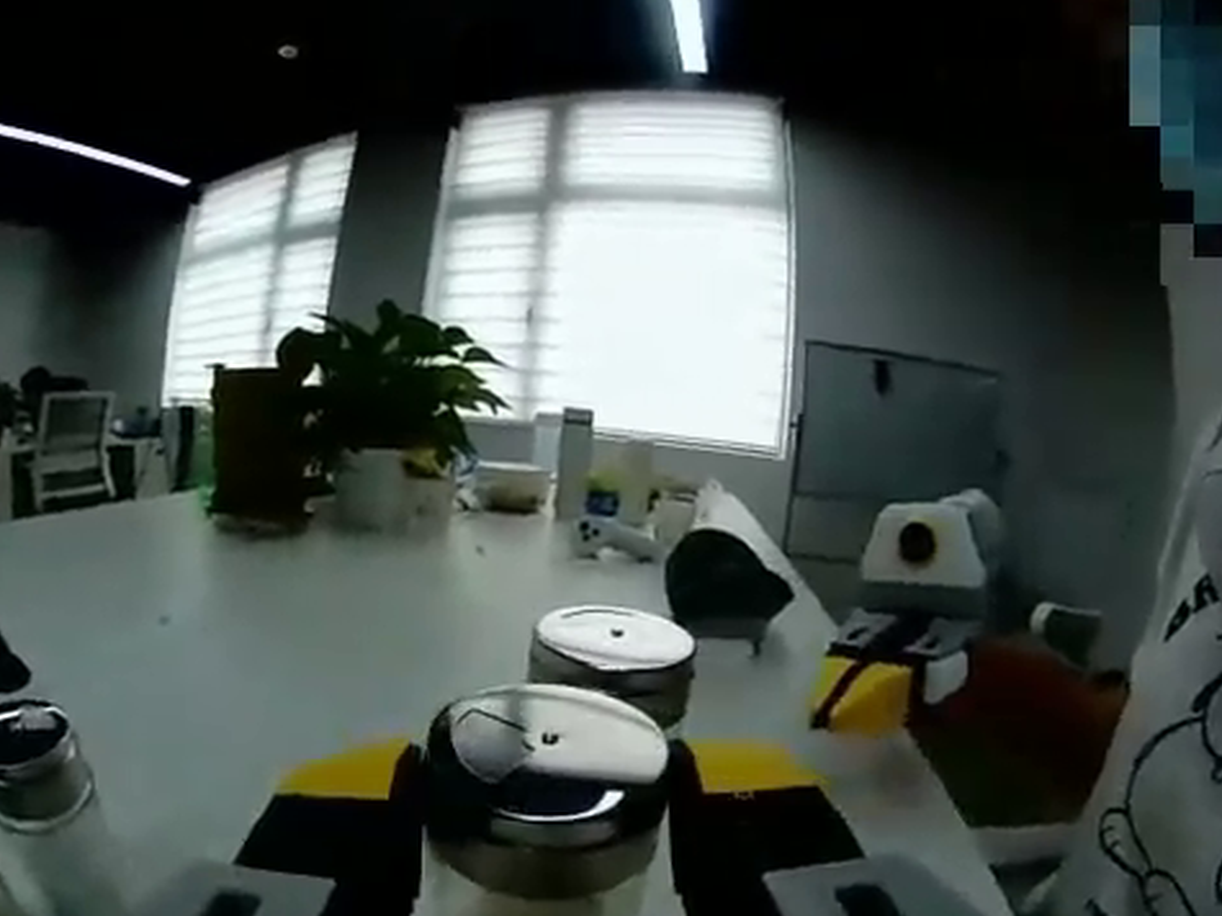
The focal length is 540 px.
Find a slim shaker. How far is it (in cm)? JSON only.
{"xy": [631, 654], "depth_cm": 16.2}
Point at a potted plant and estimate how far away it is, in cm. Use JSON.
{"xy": [392, 389], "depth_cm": 81.4}
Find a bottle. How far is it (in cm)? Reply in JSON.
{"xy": [574, 420], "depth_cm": 109.6}
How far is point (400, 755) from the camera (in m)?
0.097
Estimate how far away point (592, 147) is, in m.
2.264
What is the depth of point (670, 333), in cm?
228.8
